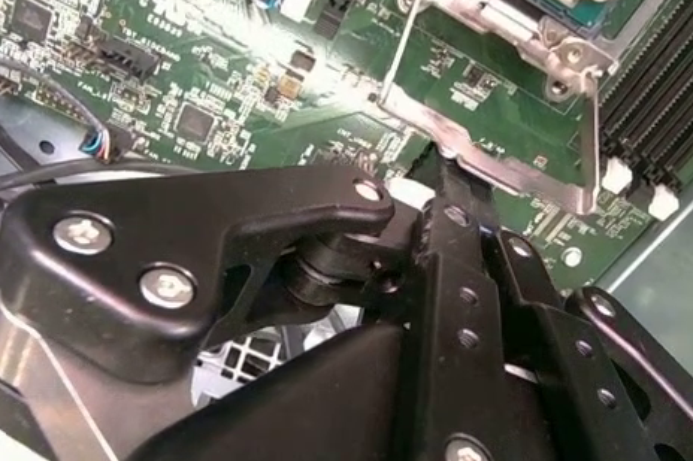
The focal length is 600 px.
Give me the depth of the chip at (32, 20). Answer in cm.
18.7 centimeters
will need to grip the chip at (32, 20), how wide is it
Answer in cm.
1.1 centimeters
